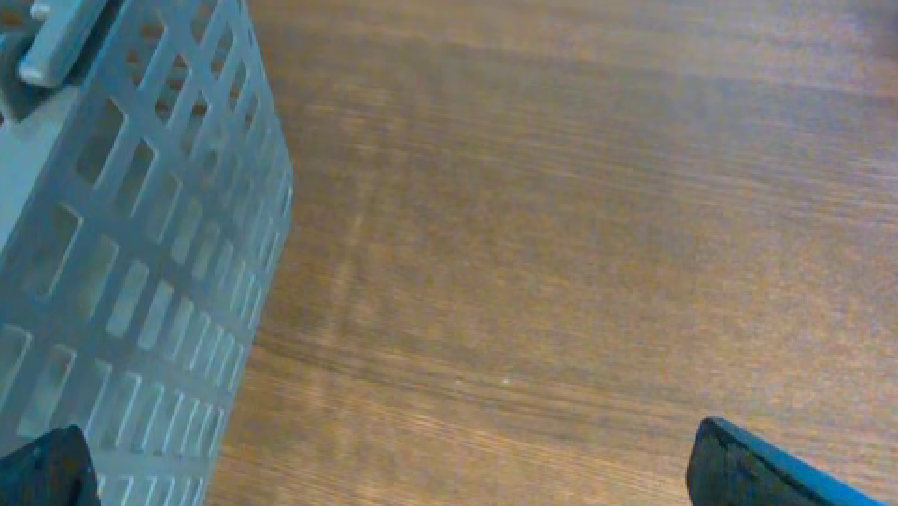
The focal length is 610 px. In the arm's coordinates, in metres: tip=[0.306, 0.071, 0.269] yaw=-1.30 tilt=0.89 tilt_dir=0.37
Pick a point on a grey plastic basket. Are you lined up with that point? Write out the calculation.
Grey plastic basket: pixel (81, 314)
Going straight down, the gripper lands at: (454, 503)
Error right in the picture ≈ -0.106 m
Error up in the picture ≈ 0.048 m
Picture right, in the arm's axes = (cos(yaw), sin(yaw)) = (cos(-1.30), sin(-1.30)) = (0.267, -0.964)
Picture up, in the arm's axes = (-sin(yaw), cos(yaw)) = (0.964, 0.267)
Move = error right × picture right + error up × picture up = -0.106 × (0.267, -0.964) + 0.048 × (0.964, 0.267) = (0.018, 0.115) m
Goal = tip + move = (0.306, 0.071) + (0.018, 0.115) = (0.324, 0.186) m
Distance to move = √(0.018² + 0.115²) = 0.116 m
Lined up (within 0.02 m)? 0.116 ≥ 0.02, so no
